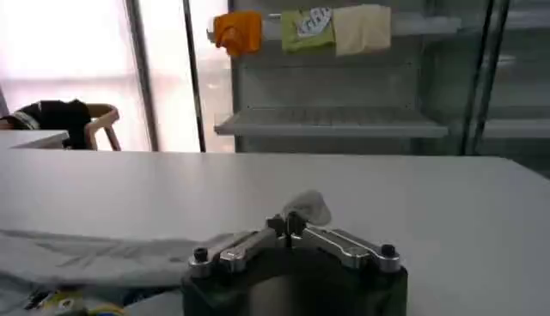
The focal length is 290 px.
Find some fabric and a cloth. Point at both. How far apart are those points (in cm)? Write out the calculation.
Fabric: at (306, 26), depth: about 101.2 cm
Cloth: at (362, 21), depth: about 97.9 cm
Gap in the image plane: about 19.0 cm
Depth gap = 101.2 - 97.9 = 3.3 cm
Total distance = sqrt(gap in the image plane^2 + depth gap^2) = sqrt(19.0^2 + 3.3^2) = 19.3 cm
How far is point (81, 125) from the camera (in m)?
1.750
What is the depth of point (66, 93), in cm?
201.0
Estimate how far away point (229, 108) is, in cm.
173.8
